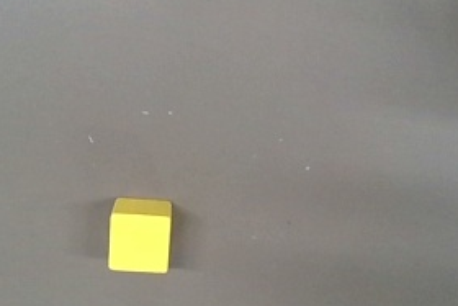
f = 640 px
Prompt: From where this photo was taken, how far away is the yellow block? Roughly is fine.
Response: 21 inches

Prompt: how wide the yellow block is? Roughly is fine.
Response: 2 inches

